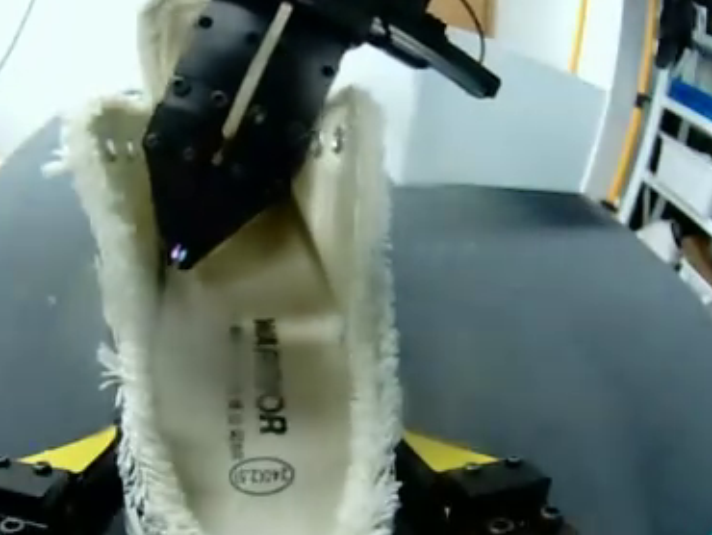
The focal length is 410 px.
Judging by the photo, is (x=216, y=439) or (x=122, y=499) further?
(x=216, y=439)

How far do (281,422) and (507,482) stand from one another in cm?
6.5

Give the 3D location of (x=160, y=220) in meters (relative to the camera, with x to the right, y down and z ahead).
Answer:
(-0.057, -0.015, 0.111)

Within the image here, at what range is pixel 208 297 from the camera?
0.434 feet

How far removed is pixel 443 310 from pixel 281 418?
12.2 cm

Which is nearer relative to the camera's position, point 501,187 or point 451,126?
point 451,126

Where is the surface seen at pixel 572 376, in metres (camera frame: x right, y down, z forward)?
(0.116, 0.052, 0.186)

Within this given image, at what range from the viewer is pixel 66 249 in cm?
19.5

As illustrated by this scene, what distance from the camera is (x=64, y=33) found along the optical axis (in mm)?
988

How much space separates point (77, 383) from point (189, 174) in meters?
0.095

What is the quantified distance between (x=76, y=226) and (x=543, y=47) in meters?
1.936

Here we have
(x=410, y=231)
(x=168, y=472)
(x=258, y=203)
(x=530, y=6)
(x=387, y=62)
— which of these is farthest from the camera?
(x=530, y=6)

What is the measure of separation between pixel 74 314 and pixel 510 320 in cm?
22.5

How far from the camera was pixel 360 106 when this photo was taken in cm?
11.5

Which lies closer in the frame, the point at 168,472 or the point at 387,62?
the point at 168,472

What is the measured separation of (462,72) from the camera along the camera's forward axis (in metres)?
0.118

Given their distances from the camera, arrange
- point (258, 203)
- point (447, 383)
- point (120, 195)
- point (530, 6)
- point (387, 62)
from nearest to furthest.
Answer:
point (120, 195) → point (258, 203) → point (447, 383) → point (387, 62) → point (530, 6)

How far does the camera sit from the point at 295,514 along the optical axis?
88mm

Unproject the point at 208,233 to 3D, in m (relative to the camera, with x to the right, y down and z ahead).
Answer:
(-0.043, -0.010, 0.115)

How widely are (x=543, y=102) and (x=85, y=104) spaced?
0.400 meters

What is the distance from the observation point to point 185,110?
0.101 meters

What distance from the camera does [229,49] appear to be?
0.099m

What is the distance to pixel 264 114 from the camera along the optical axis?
108 mm
